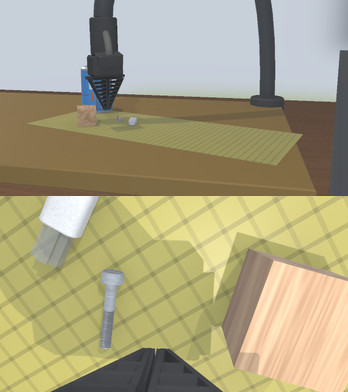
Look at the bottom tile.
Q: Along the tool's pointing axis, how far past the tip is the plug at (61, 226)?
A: Roughly 0.013 meters
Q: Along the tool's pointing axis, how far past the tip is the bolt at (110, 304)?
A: Roughly 0.017 meters
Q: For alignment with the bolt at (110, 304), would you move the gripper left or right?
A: Left
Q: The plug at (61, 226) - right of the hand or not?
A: No
